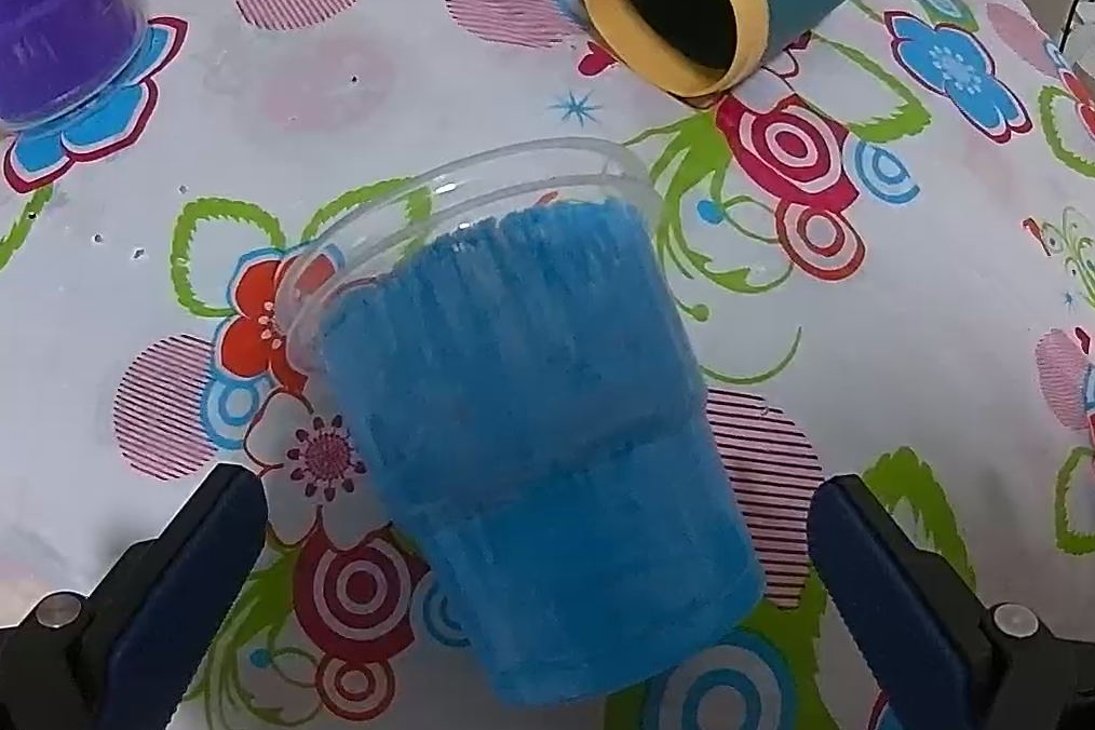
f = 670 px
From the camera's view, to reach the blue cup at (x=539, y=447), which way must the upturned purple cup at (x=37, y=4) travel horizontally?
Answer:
right
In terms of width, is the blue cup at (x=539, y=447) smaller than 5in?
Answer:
yes
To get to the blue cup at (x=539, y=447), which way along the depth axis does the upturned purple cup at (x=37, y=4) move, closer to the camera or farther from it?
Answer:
closer
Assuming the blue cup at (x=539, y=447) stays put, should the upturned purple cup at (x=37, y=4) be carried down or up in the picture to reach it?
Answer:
down
